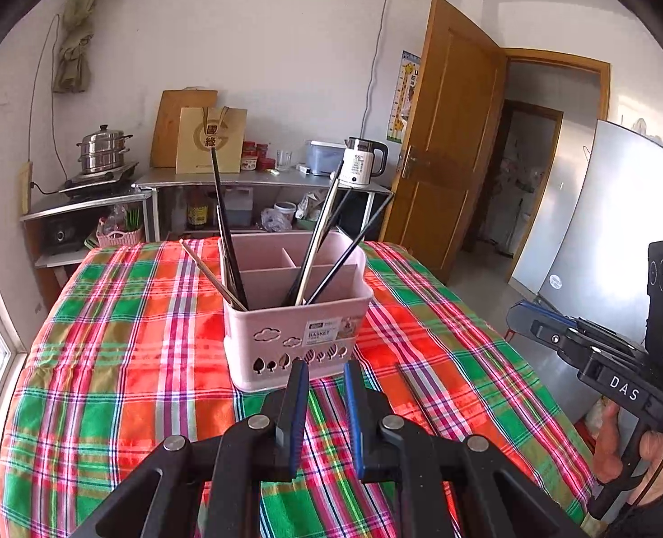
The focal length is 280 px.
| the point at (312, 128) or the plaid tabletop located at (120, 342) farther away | the point at (312, 128) |
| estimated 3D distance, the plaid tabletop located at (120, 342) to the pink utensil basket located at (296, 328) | 9.6in |
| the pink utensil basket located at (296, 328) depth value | 10.1in |
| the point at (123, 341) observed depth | 10.9in |
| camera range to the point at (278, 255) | 12.3in |
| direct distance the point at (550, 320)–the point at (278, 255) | 10.7in |
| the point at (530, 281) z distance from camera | 93.1in |
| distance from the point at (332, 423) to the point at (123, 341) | 11.1in |
